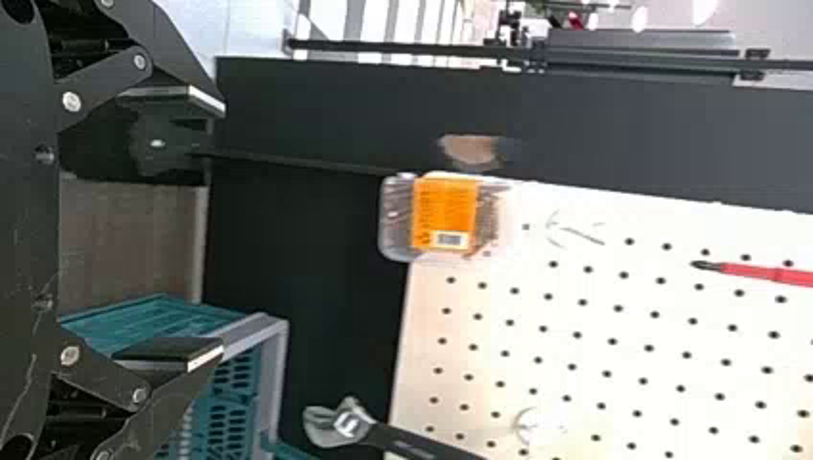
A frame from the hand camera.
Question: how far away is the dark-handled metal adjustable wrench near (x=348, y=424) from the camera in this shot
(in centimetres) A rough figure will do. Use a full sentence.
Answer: From the viewpoint of this photo, the dark-handled metal adjustable wrench near (x=348, y=424) is 31 centimetres away.

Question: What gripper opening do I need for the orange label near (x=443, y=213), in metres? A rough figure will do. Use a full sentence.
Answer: The true width of the orange label near (x=443, y=213) is 0.04 metres.

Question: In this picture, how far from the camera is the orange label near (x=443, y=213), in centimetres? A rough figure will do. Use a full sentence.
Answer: From the lens, the orange label near (x=443, y=213) is about 29 centimetres away.

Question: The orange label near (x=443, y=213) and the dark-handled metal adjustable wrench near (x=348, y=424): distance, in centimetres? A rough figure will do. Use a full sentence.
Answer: A string stretched from the orange label near (x=443, y=213) to the dark-handled metal adjustable wrench near (x=348, y=424) would measure 18 centimetres.

